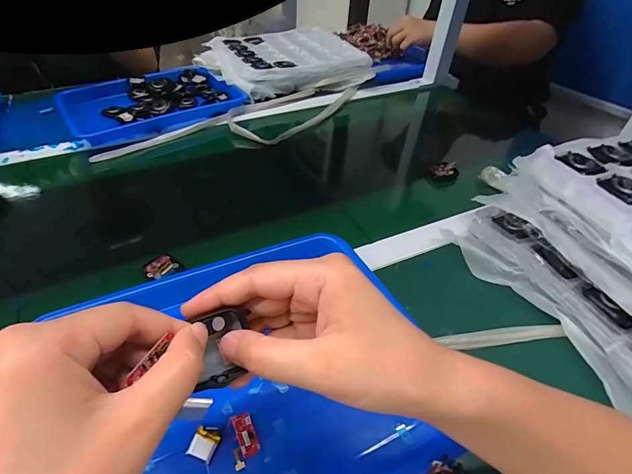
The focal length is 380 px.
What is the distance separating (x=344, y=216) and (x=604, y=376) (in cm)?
175.9

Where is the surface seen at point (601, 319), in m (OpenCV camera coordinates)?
(0.265, 0.078, 0.377)

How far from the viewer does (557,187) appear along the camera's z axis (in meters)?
0.422

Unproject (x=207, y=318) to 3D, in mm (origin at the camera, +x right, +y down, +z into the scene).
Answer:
(-54, 41, 185)

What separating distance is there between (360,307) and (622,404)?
32.5 centimetres

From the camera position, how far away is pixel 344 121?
173.9cm

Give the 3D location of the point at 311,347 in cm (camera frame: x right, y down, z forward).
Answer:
(-0.2, 5.0, 17.3)

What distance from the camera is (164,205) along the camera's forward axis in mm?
2042

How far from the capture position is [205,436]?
0.280m

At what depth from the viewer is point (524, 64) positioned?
930mm

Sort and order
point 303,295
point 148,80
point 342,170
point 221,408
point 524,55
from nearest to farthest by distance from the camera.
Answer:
point 303,295 → point 221,408 → point 148,80 → point 524,55 → point 342,170

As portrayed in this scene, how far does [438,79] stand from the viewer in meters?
0.863

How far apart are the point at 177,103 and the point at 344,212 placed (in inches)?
56.28

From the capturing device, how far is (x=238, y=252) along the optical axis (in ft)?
7.534

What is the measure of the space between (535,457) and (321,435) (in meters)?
0.146

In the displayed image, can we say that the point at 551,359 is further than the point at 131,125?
No

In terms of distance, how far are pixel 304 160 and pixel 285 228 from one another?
43.6cm

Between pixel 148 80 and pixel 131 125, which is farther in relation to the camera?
pixel 148 80

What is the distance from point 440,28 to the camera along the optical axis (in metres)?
0.830

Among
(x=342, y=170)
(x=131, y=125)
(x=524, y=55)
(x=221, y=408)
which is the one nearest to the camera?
(x=221, y=408)

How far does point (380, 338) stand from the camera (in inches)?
6.99

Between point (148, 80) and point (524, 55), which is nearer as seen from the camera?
point (148, 80)

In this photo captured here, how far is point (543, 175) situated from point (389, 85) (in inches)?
19.56
